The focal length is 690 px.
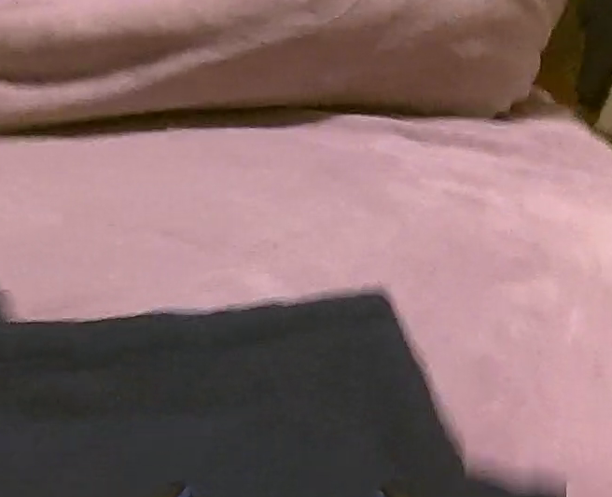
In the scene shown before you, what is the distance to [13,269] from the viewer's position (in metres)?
0.37

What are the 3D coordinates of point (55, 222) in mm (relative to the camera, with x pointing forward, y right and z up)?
(425, -159, 19)

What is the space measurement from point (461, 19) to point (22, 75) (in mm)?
376

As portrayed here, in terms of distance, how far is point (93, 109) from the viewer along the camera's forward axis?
1.847 feet

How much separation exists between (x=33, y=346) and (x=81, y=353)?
1.8 cm

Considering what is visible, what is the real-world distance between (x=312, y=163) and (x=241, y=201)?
0.08 meters

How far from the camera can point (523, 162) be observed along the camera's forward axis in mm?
521

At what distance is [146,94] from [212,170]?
0.12 m

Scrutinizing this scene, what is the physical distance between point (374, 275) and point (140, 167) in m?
0.21

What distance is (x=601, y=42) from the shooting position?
201.5 cm

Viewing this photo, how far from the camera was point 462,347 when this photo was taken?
12.38 inches

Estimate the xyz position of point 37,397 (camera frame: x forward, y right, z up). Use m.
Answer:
(0.203, -0.084, -0.045)

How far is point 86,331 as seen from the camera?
22.7 cm

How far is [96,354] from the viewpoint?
0.716ft

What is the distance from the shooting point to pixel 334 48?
554 millimetres

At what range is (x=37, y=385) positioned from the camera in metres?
0.21

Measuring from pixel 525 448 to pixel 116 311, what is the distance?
0.20 metres

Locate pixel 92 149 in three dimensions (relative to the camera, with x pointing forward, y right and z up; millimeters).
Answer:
(533, -168, 81)
